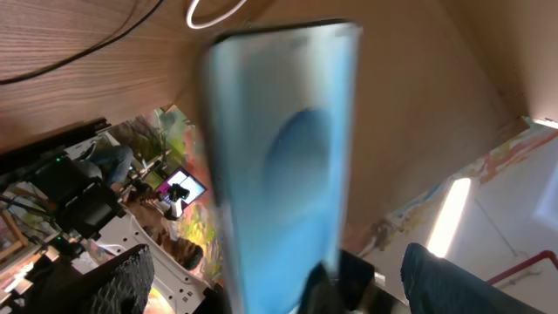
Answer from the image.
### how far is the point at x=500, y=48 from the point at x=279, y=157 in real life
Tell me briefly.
About 78.6 centimetres, straight-line.

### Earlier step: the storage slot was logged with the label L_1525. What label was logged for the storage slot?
L_1525

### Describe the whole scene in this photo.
A blurred, pale object with a light blue patch is close to the camera, in front of a brown wooden surface with a dark cable and a white cable on it. Behind it is a cluttered room with dark equipment, a small lit screen and colourful patterned areas. A bright strip of light shows on the right, and dark shapes, probably parts of the gripper, are at the bottom edge.

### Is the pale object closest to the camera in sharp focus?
No, it's blurred.

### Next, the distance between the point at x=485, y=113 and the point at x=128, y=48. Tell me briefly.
Roughly 87.2 centimetres in a straight line.

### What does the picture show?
It shows a blurred pale and light blue object close to the camera, with a brown wooden surface and a cluttered room behind it.

